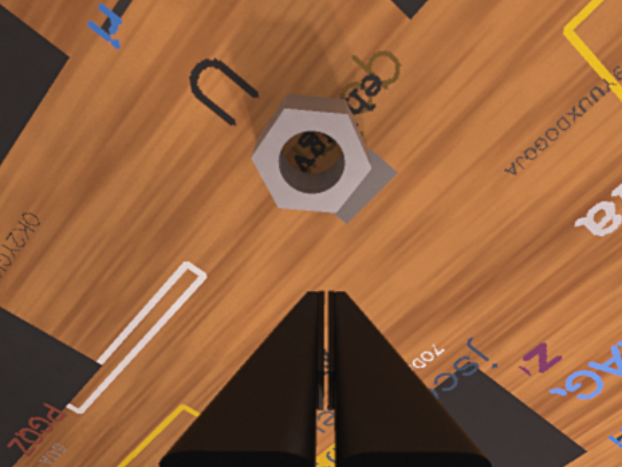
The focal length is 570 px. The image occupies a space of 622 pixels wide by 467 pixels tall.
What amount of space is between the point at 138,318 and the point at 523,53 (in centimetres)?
16.7

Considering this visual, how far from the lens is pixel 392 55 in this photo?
0.178 metres

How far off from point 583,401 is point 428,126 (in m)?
0.146

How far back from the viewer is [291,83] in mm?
182

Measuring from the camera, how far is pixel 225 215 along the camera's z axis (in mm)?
204

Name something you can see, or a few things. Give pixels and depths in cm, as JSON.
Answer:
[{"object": "nut", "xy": [296, 181], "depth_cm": 18.6}]

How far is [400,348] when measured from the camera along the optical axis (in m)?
0.231

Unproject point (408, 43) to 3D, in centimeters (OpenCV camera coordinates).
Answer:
(3.0, -5.8, 17.6)

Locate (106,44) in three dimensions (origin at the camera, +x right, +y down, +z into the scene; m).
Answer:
(-0.062, -0.057, 0.178)

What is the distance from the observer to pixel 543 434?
0.830 feet

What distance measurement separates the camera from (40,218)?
205mm

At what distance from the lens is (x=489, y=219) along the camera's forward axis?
0.203 metres

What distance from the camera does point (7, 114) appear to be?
7.41 inches
